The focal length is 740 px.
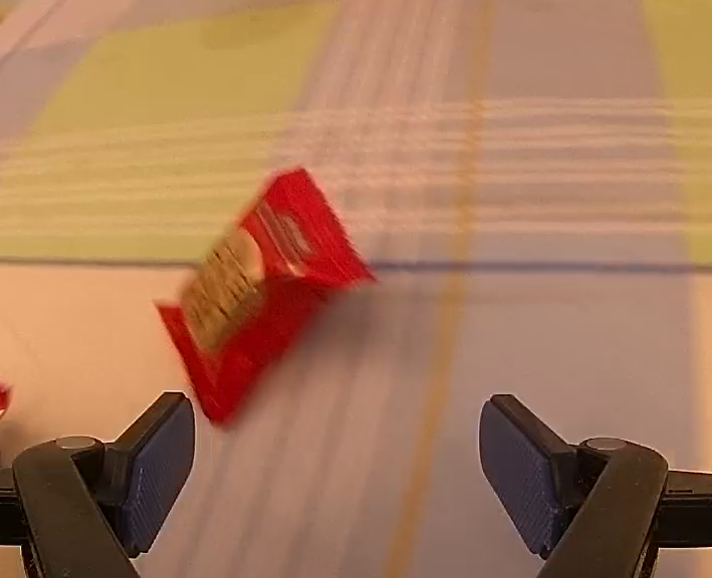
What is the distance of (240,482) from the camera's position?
19.9cm

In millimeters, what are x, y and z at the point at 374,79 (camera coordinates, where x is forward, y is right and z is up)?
(306, 8, 87)

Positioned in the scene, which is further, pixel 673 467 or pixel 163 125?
pixel 163 125

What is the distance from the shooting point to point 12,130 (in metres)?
0.36

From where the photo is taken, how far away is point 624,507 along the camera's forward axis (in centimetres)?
8.0

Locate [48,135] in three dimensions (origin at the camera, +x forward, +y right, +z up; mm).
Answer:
(346, -152, 74)

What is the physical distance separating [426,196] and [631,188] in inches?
2.70

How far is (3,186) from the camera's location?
0.33 m

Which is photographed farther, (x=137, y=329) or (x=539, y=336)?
(x=137, y=329)

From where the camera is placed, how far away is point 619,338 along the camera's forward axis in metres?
0.20

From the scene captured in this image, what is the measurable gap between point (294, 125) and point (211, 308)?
0.12m

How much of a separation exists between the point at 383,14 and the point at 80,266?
0.18 meters

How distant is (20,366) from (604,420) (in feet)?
0.63

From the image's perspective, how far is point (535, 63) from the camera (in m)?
0.29

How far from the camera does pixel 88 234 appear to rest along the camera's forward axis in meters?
0.29

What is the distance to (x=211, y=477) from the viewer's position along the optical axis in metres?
0.20

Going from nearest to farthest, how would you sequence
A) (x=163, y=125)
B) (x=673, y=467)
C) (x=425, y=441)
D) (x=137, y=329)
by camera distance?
(x=673, y=467)
(x=425, y=441)
(x=137, y=329)
(x=163, y=125)

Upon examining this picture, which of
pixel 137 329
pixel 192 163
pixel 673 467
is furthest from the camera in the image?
pixel 192 163

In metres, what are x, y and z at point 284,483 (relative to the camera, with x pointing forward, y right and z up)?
(0.196, -0.019, -0.052)

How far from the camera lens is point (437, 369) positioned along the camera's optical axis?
208 mm

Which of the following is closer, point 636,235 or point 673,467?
point 673,467

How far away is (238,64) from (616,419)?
24.4 cm

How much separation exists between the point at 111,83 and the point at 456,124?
191mm
